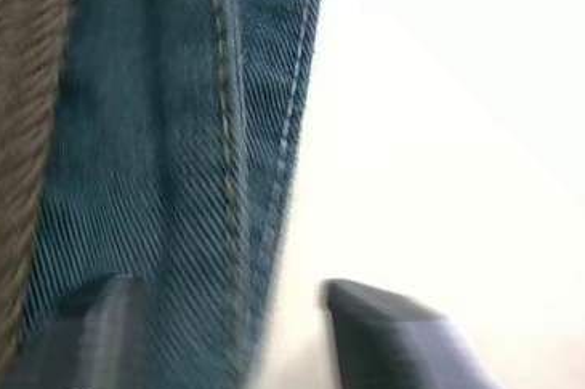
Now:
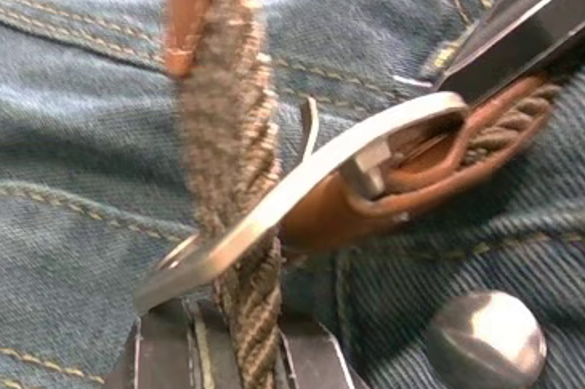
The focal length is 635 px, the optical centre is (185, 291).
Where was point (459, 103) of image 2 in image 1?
out of view
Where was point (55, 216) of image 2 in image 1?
out of view
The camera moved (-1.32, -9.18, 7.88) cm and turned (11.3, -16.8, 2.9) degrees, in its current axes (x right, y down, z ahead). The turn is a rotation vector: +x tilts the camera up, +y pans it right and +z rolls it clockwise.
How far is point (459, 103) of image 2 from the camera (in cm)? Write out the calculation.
Match in image 1: out of view, so can't triangulate
Estimated depth ≈ 8.1 cm
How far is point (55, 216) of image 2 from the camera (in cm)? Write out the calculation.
Match in image 1: out of view, so can't triangulate
Estimated depth ≈ 12.1 cm
